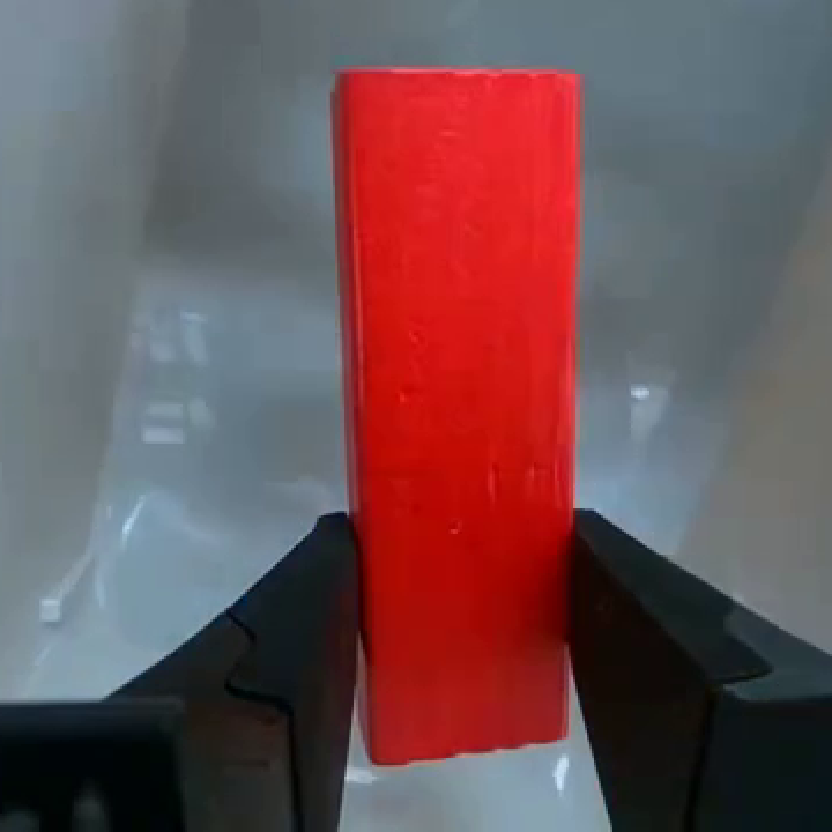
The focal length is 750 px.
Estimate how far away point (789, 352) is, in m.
0.155
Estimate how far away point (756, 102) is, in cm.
14.3
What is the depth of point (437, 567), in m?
0.097
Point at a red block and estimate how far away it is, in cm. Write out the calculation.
Pixel: (456, 347)
Endpoints: (456, 70), (456, 756)
Apparent span = 756 - 70 = 686 px
Physical span ≈ 8.8 cm
Distance from the camera = focal length * physical span / apparent span = 750 * 8.8 / 686 = 9.6 cm
